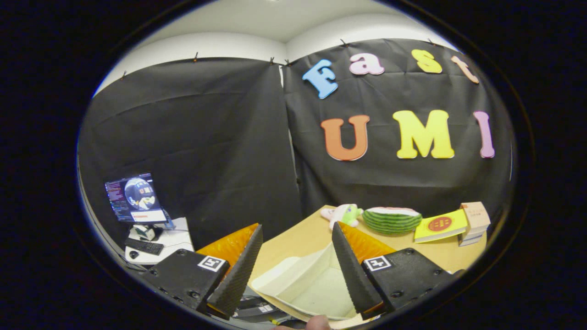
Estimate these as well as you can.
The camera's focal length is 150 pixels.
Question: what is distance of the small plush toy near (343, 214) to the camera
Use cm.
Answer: Roughly 65.7 cm

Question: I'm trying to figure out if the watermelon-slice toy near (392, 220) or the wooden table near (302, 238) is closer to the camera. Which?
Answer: The watermelon-slice toy

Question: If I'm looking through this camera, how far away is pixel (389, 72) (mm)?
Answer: Roughly 555 mm

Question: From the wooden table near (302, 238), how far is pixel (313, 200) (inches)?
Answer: Roughly 17.8 in

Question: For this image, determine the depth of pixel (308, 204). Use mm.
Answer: Roughly 1116 mm

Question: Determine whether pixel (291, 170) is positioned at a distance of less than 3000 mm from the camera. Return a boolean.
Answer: True

